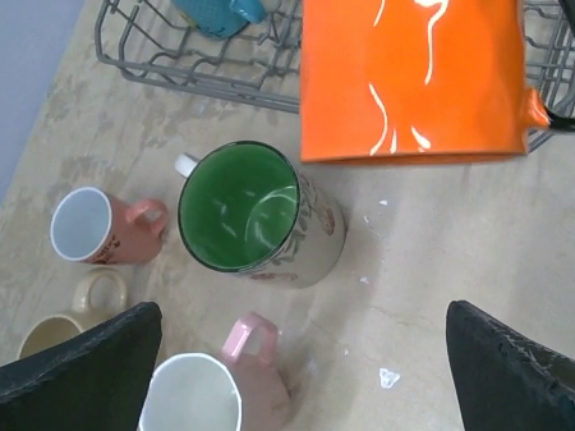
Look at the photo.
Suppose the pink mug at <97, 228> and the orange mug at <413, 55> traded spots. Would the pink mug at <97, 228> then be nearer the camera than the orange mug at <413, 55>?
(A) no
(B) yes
(B) yes
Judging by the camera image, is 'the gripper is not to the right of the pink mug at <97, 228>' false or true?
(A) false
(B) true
(A) false
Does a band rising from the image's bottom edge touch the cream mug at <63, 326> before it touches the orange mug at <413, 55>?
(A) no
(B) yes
(B) yes
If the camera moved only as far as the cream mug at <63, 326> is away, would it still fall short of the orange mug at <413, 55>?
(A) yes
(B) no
(B) no
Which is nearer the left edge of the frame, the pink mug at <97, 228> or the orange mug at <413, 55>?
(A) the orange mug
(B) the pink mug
(B) the pink mug
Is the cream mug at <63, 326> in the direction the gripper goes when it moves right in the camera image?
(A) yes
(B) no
(B) no
